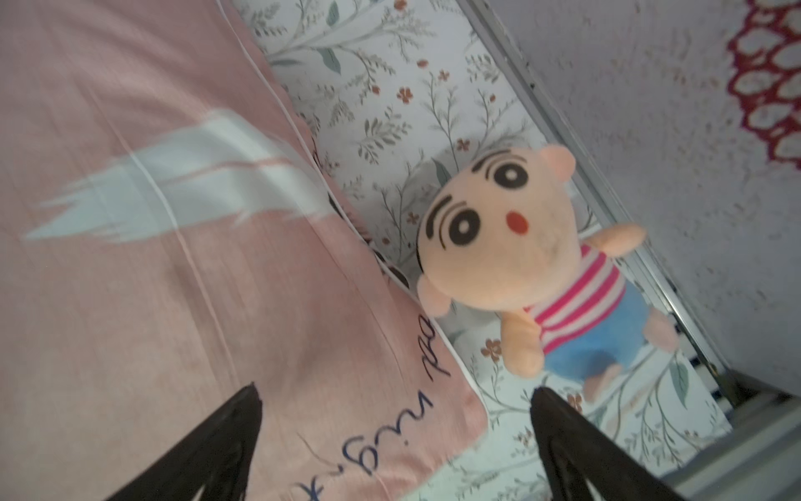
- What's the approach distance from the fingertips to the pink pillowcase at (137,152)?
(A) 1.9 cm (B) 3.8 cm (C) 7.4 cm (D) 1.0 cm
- C
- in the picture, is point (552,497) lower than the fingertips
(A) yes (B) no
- A
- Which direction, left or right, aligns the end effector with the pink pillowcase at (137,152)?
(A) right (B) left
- B
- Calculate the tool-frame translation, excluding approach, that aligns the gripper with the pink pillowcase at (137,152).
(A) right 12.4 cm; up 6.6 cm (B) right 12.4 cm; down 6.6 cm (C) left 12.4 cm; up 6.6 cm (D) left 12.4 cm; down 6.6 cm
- C
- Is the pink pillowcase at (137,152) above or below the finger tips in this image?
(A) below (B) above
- B
